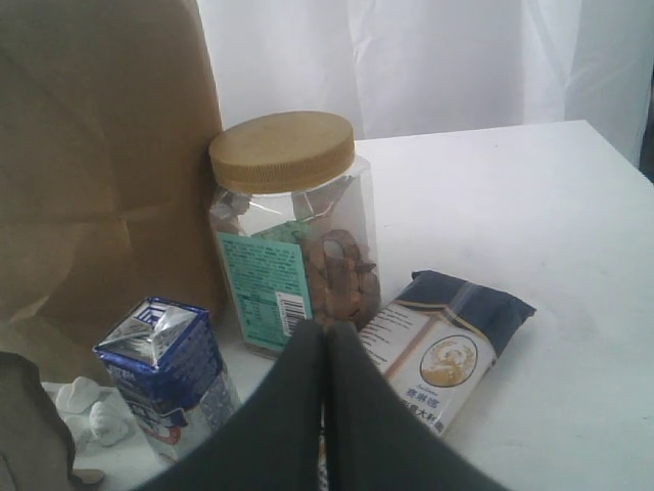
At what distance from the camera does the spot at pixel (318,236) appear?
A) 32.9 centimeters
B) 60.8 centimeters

A

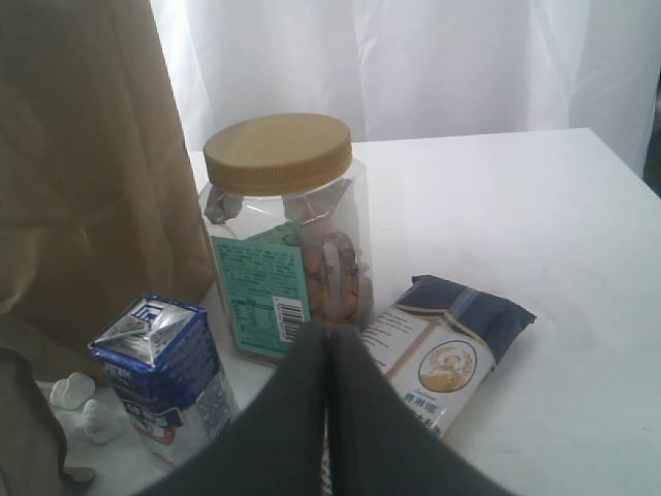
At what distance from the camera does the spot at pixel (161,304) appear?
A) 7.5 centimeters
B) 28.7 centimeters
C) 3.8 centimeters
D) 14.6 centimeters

B

